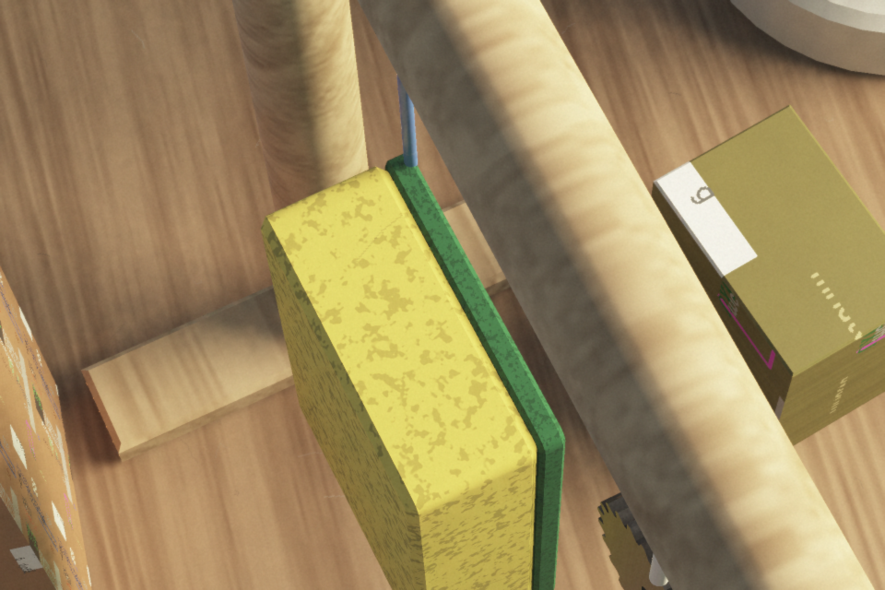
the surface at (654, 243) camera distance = 386 millimetres
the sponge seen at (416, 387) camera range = 501 millimetres
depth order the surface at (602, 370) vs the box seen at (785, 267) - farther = the box seen at (785, 267)
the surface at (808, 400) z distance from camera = 710 millimetres
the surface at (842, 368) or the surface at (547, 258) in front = the surface at (547, 258)
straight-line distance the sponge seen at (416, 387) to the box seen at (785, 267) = 217 millimetres
